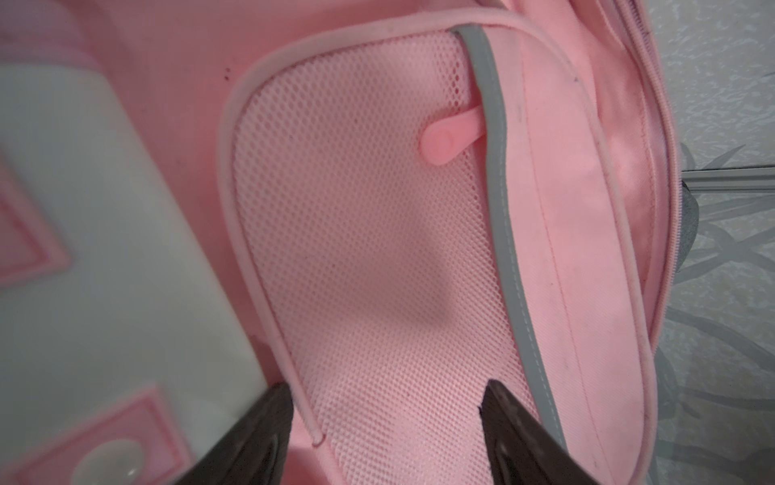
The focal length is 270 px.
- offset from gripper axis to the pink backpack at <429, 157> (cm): 1.6 right; 6.8 up
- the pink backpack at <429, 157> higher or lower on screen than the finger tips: higher
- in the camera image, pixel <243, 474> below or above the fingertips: below
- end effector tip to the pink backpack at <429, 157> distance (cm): 8.1
